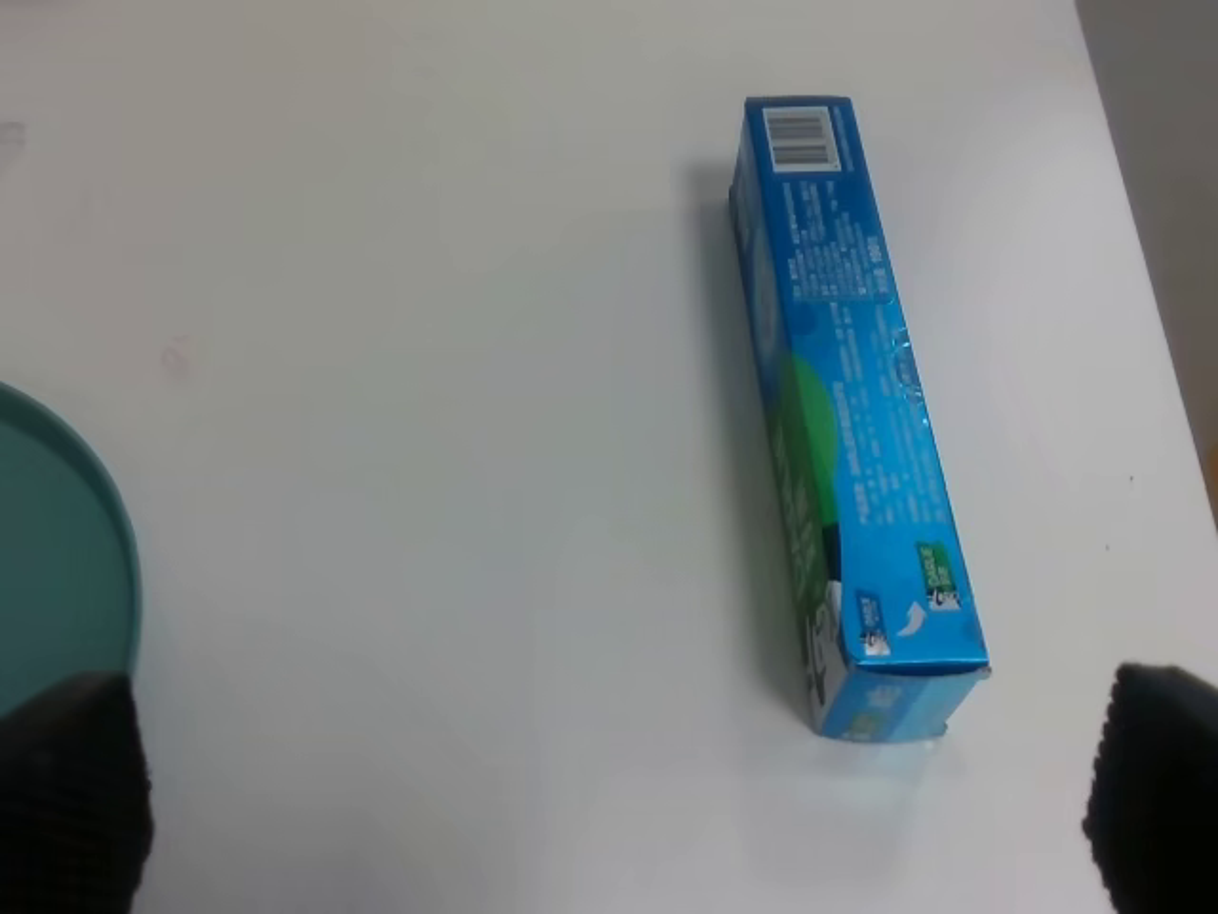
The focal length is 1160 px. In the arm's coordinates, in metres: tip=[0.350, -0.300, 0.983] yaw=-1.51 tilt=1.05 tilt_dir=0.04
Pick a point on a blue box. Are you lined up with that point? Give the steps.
Blue box: pixel (847, 410)
Where the gripper would land, going straight down: below the image
Offset right in the image ≈ 0.089 m
Offset up in the image ≈ 0.190 m
Image right, in the arm's axes = (cos(yaw), sin(yaw)) = (cos(-1.51), sin(-1.51)) = (0.061, -0.998)
Image up, in the arm's axes = (-sin(yaw), cos(yaw)) = (0.998, 0.061)
Move = offset right × image right + offset up × image up = 0.089 × (0.061, -0.998) + 0.190 × (0.998, 0.061) = (0.195, -0.077) m
New position = tip + move = (0.350, -0.300) + (0.195, -0.077) = (0.545, -0.377) m
Distance to move = √(0.195² + (-0.077)²) = 0.210 m
Lined up (within 0.02 m)? 0.210 ≥ 0.02, so no
